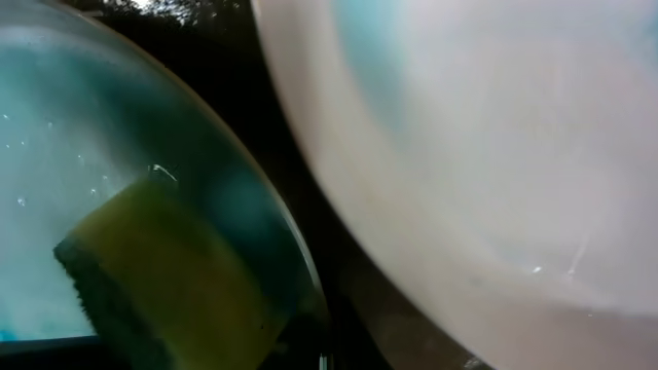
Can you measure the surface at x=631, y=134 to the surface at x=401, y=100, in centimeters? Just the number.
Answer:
5.0
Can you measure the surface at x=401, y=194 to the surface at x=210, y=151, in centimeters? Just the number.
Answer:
5.3
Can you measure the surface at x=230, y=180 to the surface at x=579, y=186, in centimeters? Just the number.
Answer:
8.6
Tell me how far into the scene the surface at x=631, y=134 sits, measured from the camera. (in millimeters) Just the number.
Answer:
71
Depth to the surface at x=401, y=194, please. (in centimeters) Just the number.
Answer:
8.2
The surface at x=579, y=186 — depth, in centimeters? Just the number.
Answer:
7.6
